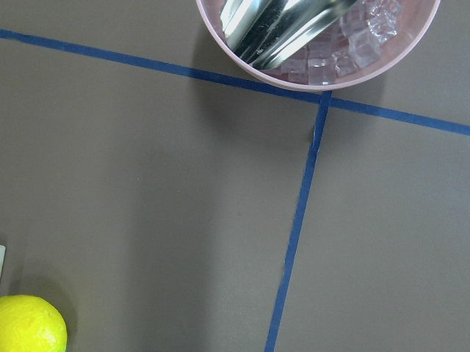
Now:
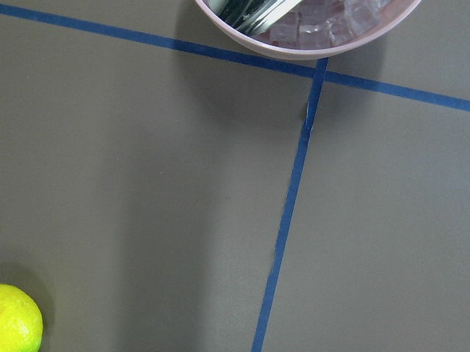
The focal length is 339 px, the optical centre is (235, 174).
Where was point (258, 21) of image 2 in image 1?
[271, 57]
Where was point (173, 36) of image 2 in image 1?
[190, 65]
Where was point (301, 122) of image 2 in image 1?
[308, 144]
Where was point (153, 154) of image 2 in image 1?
[171, 174]
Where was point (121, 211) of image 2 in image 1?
[141, 227]
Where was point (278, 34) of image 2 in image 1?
[288, 67]
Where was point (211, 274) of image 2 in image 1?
[224, 286]
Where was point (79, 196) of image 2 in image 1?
[102, 213]
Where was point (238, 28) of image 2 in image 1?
[252, 63]
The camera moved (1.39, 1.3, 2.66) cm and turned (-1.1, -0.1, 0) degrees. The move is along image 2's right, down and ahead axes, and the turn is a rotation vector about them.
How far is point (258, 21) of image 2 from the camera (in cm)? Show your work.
Match in image 1: (271, 57)
Lens distortion: small
Corrected for the turn = (271, 57) rotated by (1.1, 0.1, 0) degrees = (272, 50)
Parallax in y = 50 - 21 = 29 px
Pixels from centre = 50 - 174 = -124 px
Depth = (focal length · move down - pixels from centre · move ahead) / parallax = (339 · 1.3 - (-124) · 2.66) / 29 = (440.7 - (-329.84)) / 29 = 770.54 / 29 = 26.6 cm
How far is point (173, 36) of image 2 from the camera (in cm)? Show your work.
Match in image 1: (190, 65)
Lens distortion: small
Corrected for the turn = (190, 65) rotated by (1.1, 0.1, 0) degrees = (190, 58)
Parallax in y = 58 - 36 = 22 px
Pixels from centre = 58 - 174 = -116 px
Depth = (focal length · move down - pixels from centre · move ahead) / parallax = (339 · 1.3 - (-116) · 2.66) / 22 = (440.7 - (-308.56)) / 22 = 749.26 / 22 = 34.1 cm
